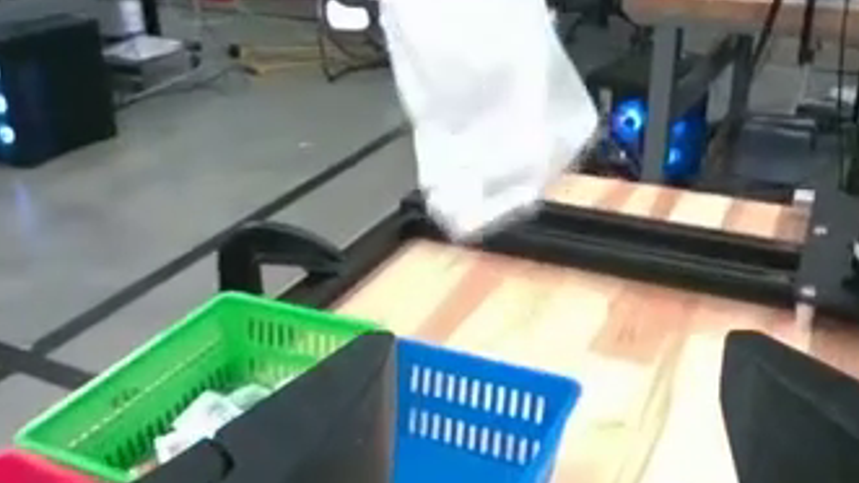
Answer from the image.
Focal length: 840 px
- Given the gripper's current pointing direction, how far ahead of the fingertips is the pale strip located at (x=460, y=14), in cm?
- about 1.6 cm
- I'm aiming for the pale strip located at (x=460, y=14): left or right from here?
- left
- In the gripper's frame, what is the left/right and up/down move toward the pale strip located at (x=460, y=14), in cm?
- 1.4 cm to the left / 4.4 cm up
